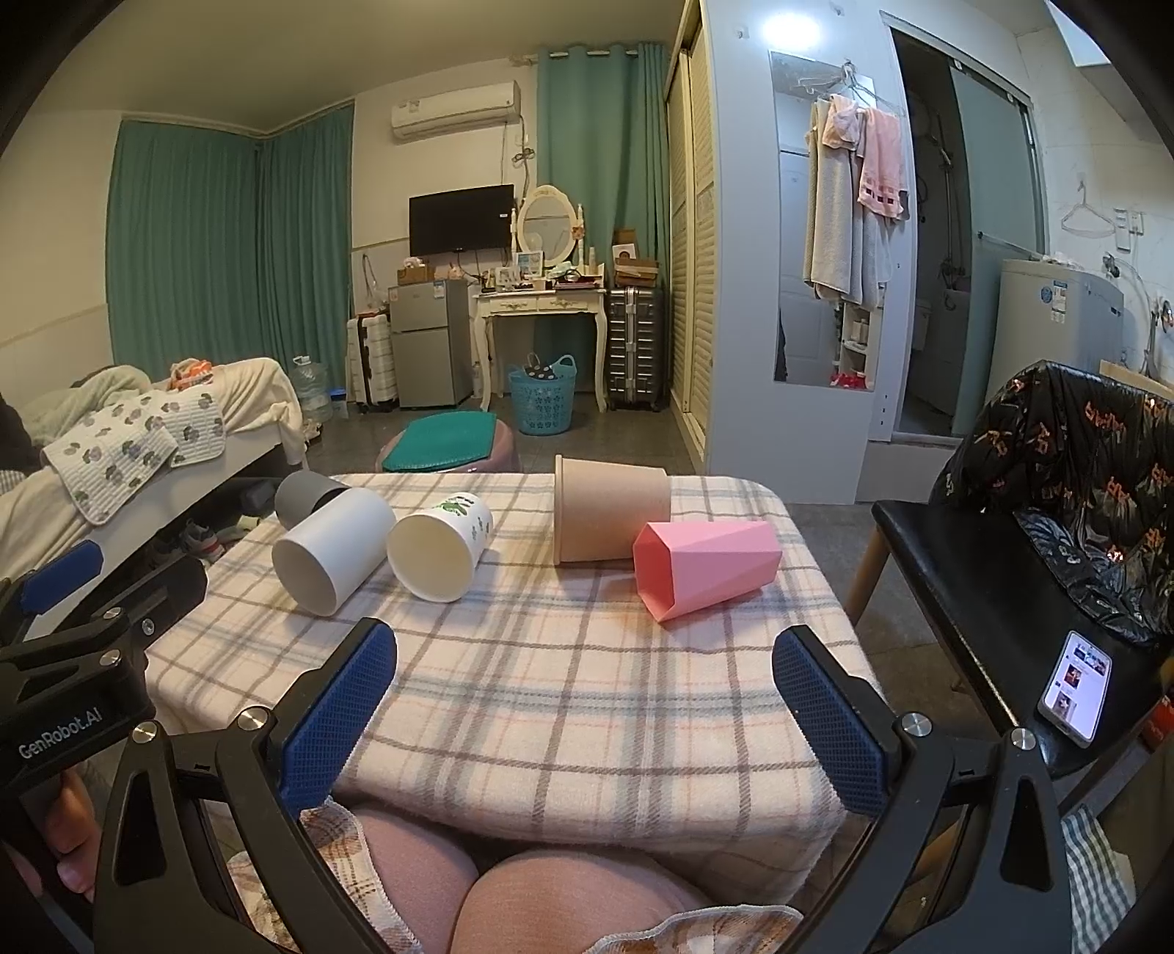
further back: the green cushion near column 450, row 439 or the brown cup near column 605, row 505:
The green cushion
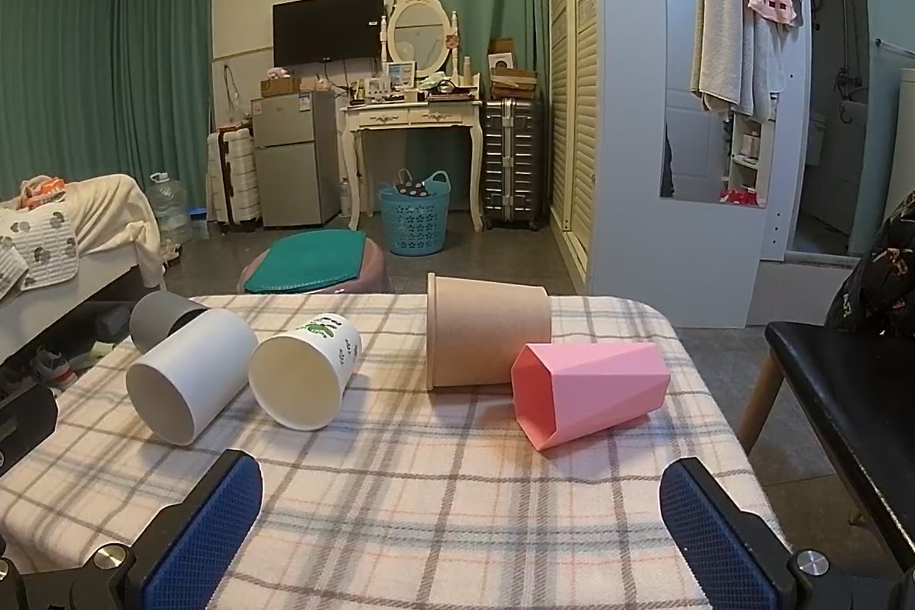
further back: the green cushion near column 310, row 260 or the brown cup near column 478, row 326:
The green cushion
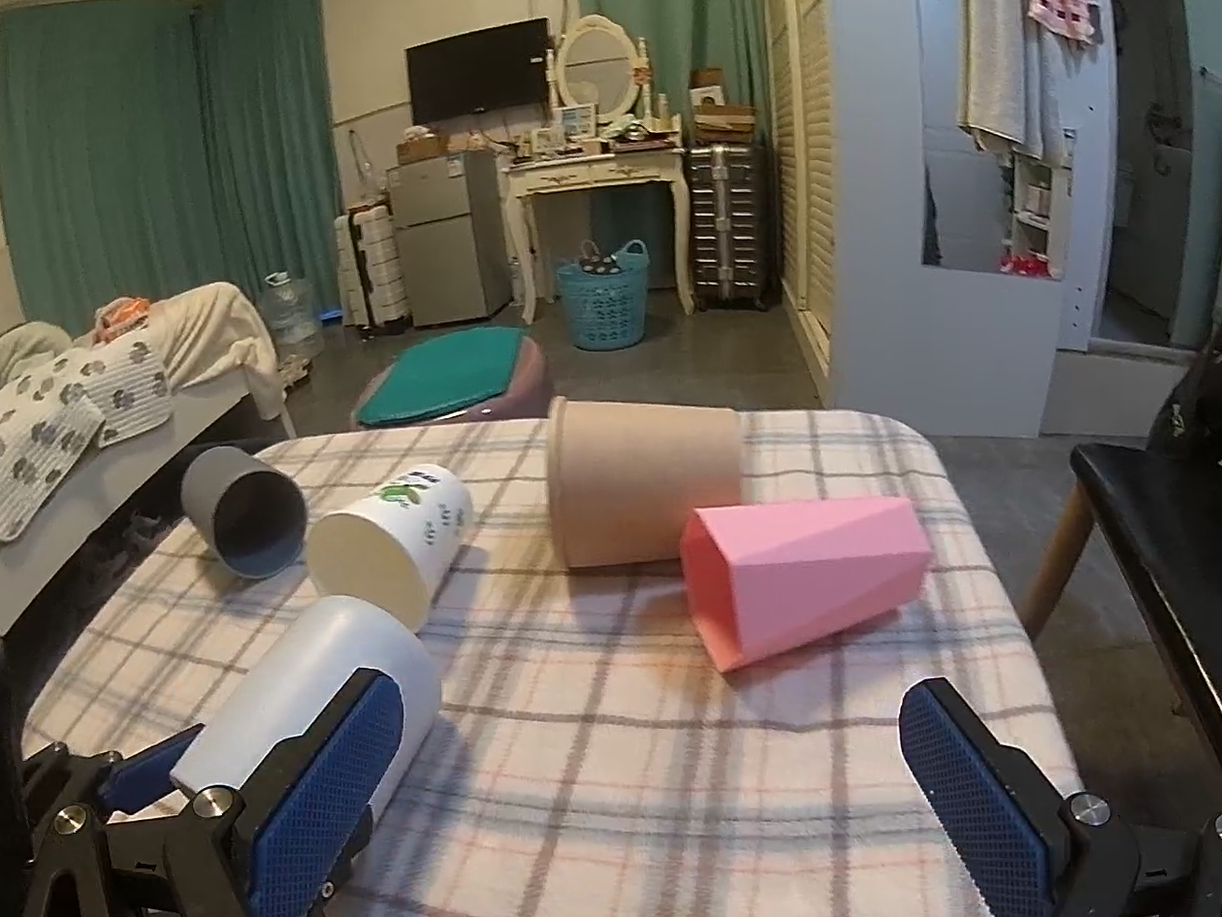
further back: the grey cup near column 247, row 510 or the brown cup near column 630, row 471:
The grey cup
